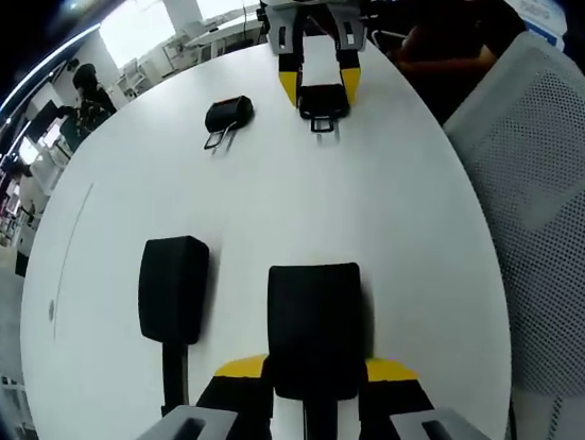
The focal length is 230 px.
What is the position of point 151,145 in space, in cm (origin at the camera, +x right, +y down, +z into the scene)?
(-22.1, -12.4, 29.0)

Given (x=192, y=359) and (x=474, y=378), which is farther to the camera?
(x=192, y=359)

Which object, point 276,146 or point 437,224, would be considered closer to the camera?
point 437,224

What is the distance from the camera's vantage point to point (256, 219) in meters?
0.174

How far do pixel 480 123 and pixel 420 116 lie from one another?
71 mm

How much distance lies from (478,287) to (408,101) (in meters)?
0.226

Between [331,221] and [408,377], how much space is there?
0.376ft

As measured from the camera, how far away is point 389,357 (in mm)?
107

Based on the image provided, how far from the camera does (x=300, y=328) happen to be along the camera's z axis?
96 millimetres

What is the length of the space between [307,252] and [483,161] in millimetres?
198

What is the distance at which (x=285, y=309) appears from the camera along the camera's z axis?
0.331 feet

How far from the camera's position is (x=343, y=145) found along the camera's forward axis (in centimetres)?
19.8

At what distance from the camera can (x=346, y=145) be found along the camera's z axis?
19.7cm

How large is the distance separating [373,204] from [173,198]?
18.9 centimetres

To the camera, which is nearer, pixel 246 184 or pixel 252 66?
pixel 246 184

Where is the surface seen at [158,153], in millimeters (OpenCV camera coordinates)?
(-187, -98, 267)

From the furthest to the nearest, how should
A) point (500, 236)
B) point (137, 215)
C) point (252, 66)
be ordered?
point (252, 66)
point (137, 215)
point (500, 236)

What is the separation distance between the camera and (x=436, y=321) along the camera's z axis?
11.0 centimetres

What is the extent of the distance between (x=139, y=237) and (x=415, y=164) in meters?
0.275

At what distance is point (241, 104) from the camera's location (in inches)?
9.22

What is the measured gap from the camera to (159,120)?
0.335 m

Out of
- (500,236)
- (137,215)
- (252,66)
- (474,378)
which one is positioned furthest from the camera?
(252,66)

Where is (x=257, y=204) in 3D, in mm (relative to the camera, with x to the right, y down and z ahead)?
(-28, -13, 181)
